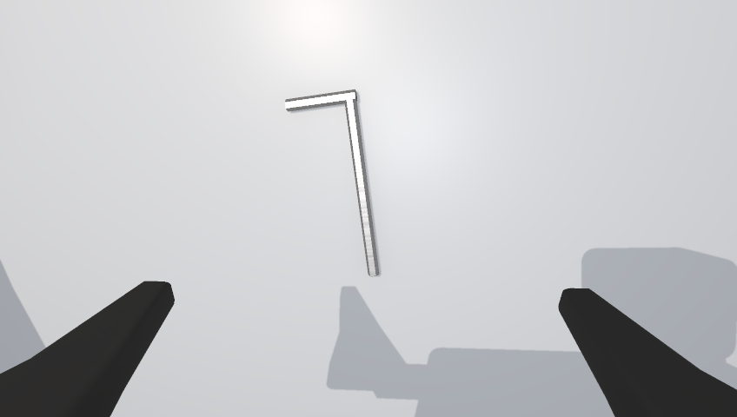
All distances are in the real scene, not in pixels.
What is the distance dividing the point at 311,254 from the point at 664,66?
0.558ft

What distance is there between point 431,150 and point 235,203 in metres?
0.097

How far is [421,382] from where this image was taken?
0.214 metres

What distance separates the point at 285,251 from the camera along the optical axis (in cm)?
20.8

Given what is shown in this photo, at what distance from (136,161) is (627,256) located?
23.4cm

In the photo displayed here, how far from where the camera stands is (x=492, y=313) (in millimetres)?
201

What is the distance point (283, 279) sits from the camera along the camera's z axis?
0.212 meters

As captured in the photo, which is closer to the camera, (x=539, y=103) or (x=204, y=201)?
(x=539, y=103)

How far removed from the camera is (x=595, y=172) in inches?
7.13

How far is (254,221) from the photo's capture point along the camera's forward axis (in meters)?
0.207

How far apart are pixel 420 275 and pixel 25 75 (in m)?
0.215

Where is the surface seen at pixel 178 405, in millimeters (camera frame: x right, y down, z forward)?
(-106, 110, 237)

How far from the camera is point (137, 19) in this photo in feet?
0.636

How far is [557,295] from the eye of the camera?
19.5cm

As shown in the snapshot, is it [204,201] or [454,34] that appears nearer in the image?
[454,34]

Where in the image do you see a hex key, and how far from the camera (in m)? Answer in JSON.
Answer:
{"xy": [356, 159], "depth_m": 0.189}

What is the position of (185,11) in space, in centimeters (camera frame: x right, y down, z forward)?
(-8.2, -8.8, 19.0)

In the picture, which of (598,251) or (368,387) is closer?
(598,251)
